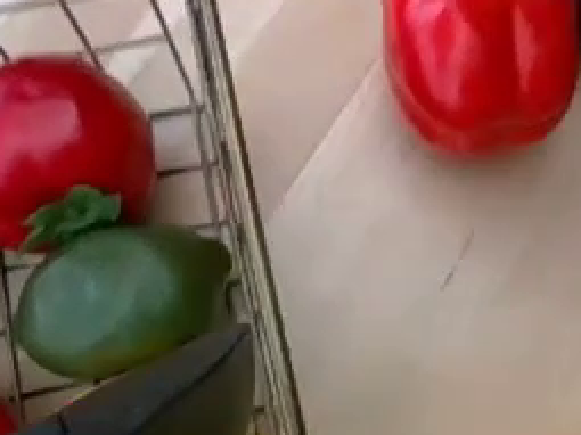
1. In this picture, how far from the camera is the green fruit @ (119, 297) (cm)?
25.7
2. In this picture, how far from the camera is the spot at (516, 433) (cm)?
27.6
3. In this picture, how far from the camera is the spot at (411, 406) (cm)?
28.2
4. In this picture, how far from the camera is the spot at (254, 37) (cm)?
32.2
5. In this picture, how far from the camera is the spot at (64, 80) (cm)?
26.1
